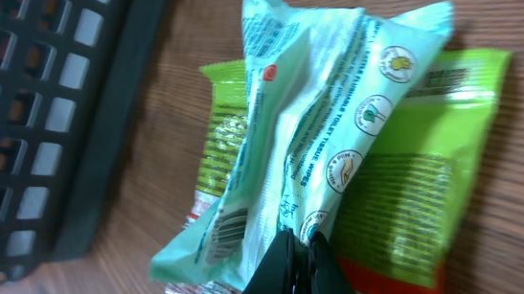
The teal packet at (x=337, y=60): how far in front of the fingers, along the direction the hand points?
The teal packet at (x=337, y=60): 29 mm.

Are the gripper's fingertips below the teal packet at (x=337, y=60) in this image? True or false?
True.

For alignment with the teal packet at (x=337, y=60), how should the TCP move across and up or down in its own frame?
You'd move 12 mm right and 50 mm up.

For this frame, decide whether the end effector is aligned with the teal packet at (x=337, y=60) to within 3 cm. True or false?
false

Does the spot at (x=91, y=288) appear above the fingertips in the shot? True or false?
False.

